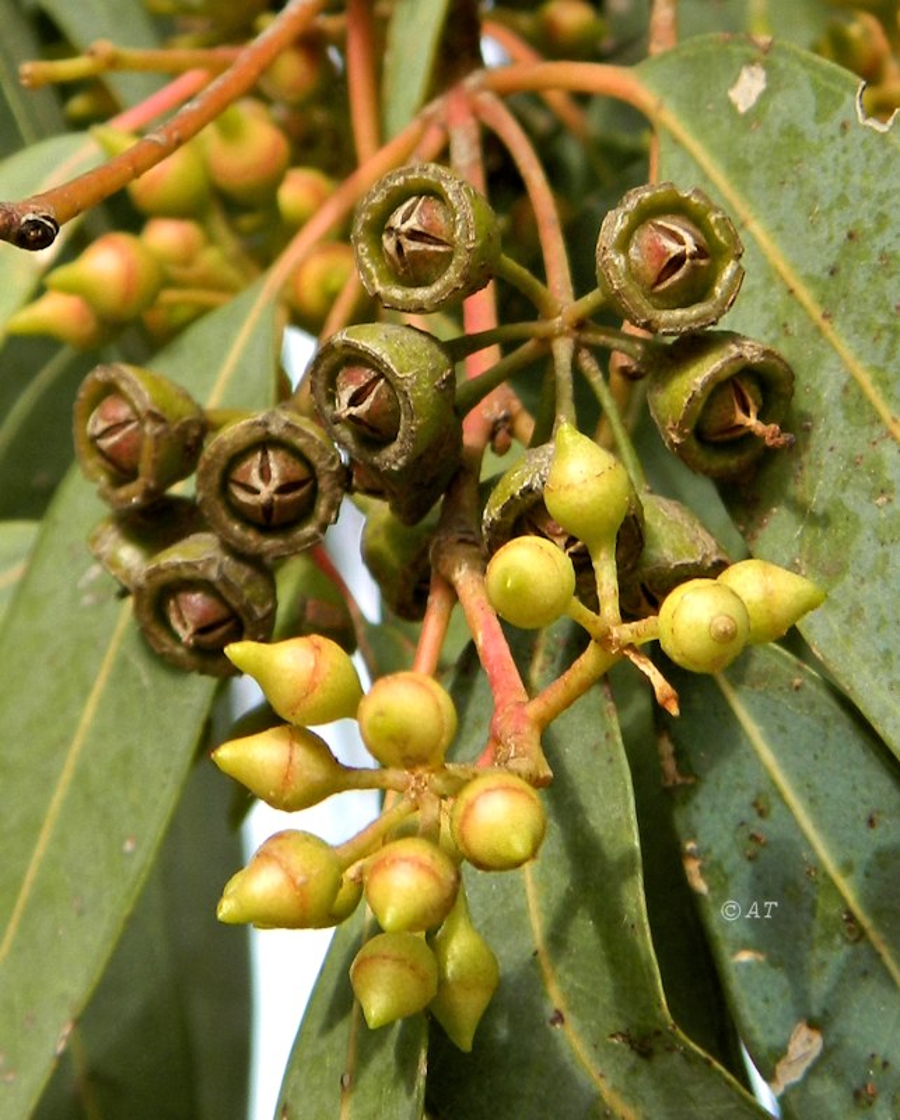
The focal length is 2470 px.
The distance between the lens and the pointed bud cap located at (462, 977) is 19 centimeters.
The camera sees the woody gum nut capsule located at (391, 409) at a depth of 20 centimeters.
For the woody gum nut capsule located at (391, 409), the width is 1 centimeter.
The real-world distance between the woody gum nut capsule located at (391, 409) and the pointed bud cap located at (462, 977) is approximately 5 centimeters.
